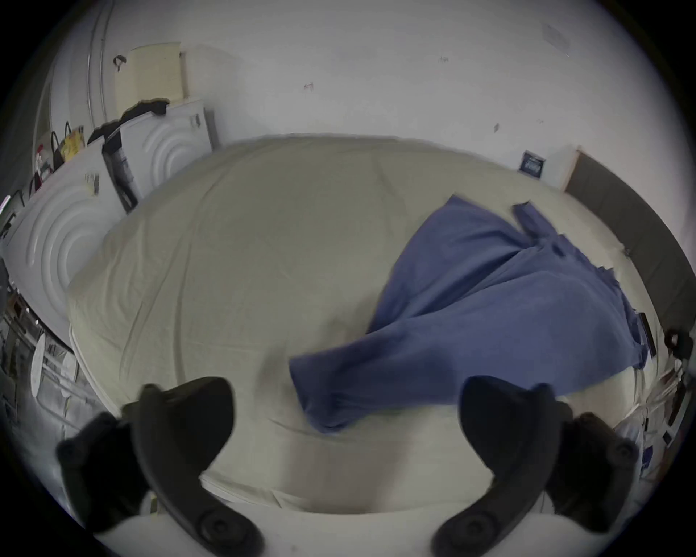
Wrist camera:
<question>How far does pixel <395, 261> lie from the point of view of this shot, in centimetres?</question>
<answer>28.7</answer>
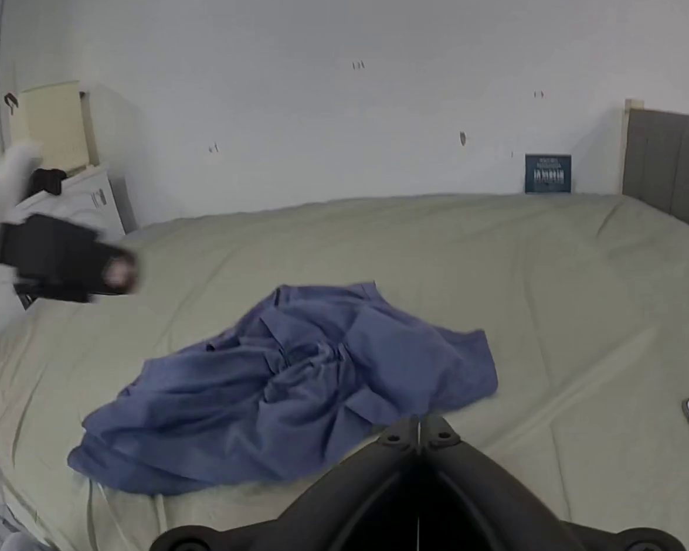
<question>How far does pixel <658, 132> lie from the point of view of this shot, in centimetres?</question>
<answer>58.1</answer>
